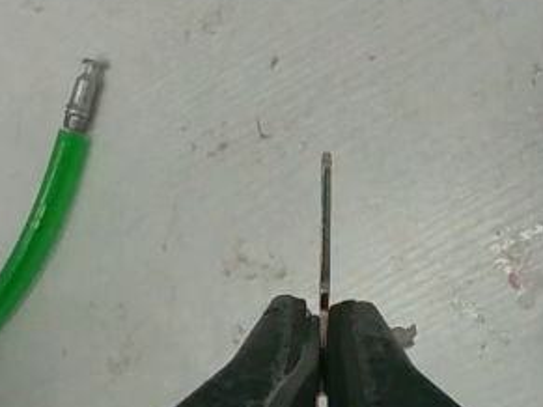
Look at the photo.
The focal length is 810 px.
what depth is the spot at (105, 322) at 36.4 cm.
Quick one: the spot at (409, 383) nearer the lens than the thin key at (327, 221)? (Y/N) Y.
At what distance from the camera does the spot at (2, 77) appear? 40.3 cm.
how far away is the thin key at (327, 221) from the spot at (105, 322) 11.5 cm.
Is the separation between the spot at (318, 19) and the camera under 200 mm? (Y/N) N.
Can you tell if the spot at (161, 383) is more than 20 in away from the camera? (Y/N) N.
